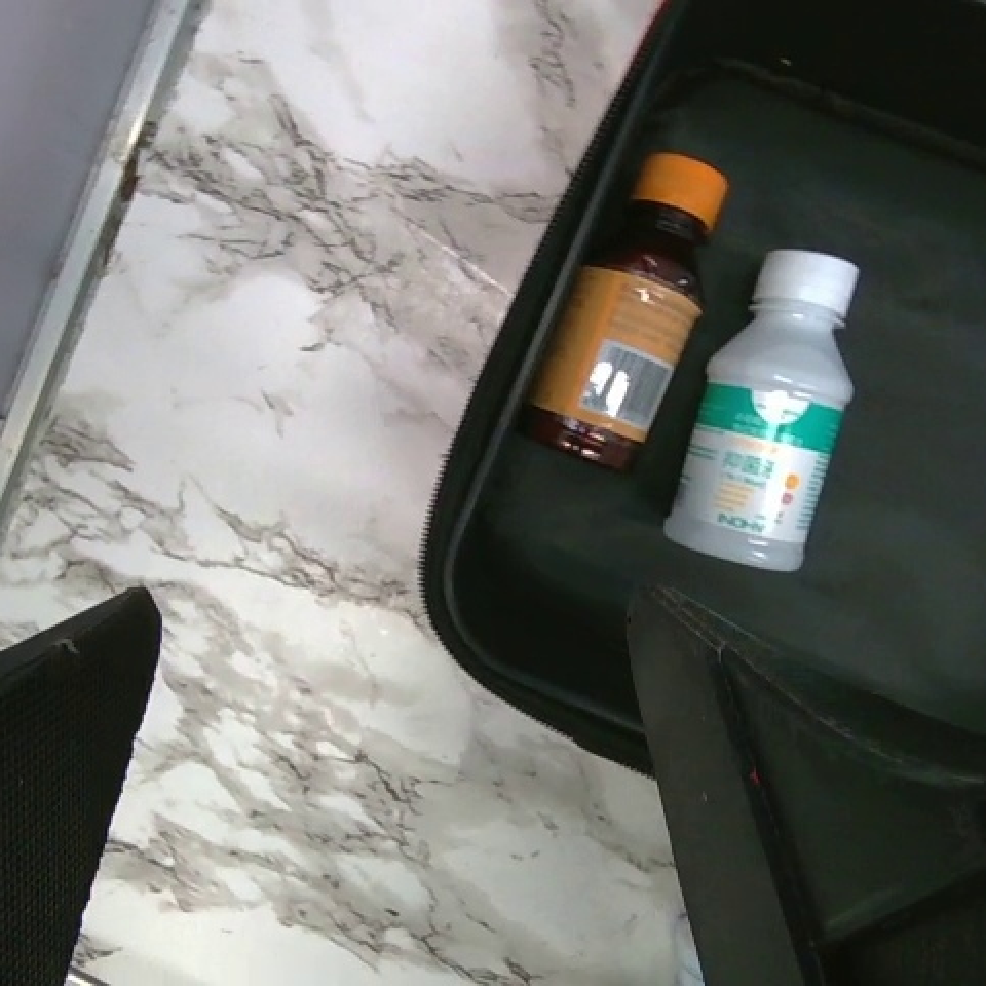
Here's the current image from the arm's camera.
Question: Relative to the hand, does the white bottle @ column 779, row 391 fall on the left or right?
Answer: That's right.

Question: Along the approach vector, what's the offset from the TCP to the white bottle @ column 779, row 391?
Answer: About 10.4 centimeters.

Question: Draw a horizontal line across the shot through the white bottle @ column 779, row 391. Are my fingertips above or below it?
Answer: The fingertips appear below the white bottle @ column 779, row 391 in the shot.

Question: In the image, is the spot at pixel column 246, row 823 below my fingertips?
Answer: Yes.

